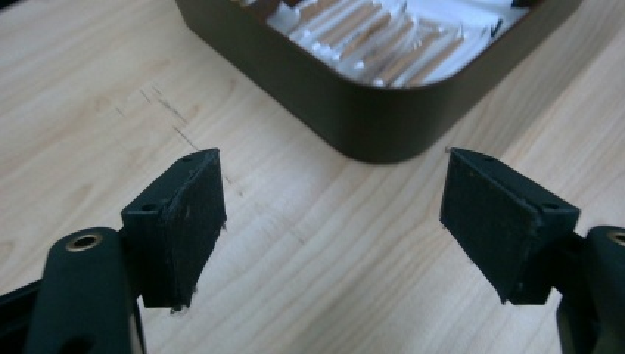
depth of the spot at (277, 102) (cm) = 22
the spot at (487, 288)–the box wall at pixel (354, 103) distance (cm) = 11
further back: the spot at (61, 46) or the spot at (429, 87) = spot at (61, 46)
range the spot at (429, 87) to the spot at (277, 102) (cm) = 11
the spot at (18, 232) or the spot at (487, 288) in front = spot at (487, 288)
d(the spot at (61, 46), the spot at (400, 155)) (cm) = 29
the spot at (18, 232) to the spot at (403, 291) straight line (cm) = 22
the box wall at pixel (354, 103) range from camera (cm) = 15
